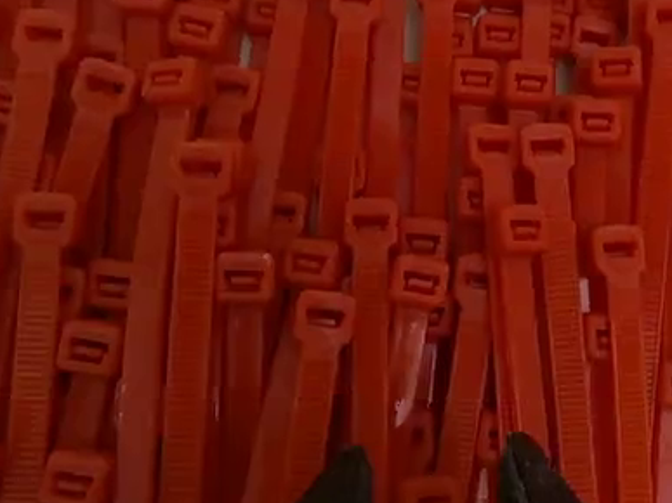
The photo places point 341,410 at a depth of 11.1 centimetres.
The distance of point 191,307 from point 325,269 is about 2.2 centimetres.
Point 21,474 appears at a camera distance of 10.8 centimetres.
In this image, the depth of point 325,269 is roughly 11.4 centimetres.
The distance between the lens and point 191,307 is 10.8 centimetres.
distance from point 122,51 to point 462,375 is roughly 8.0 centimetres
From the viewpoint of this photo, point 122,51 is 12.2 centimetres away.
From the viewpoint of this photo, point 462,375 is 11.0 centimetres away.
